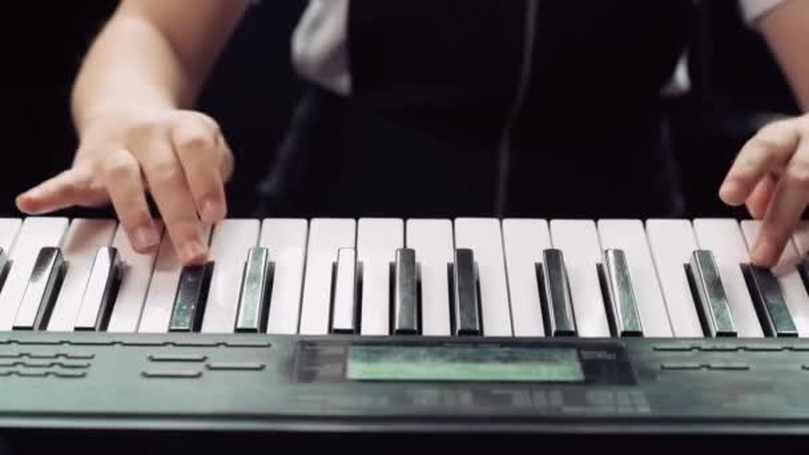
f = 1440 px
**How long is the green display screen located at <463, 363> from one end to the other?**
~104 mm

